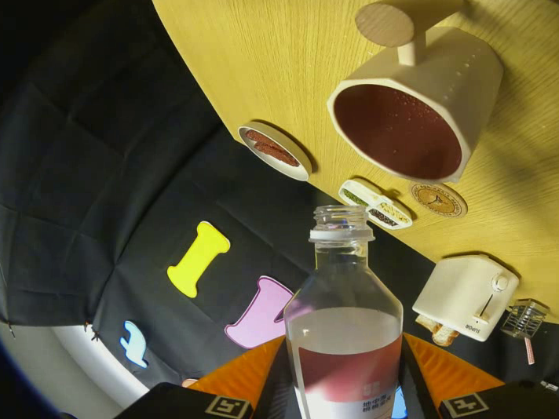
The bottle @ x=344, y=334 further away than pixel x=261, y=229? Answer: No
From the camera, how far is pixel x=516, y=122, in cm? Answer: Around 13.5 cm
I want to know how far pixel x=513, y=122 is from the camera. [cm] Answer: Around 13.7 cm
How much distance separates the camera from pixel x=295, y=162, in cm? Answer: Around 59.2 cm
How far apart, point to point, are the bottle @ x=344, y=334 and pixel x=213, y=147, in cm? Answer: Around 103.5 cm
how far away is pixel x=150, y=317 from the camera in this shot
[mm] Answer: Around 908 mm
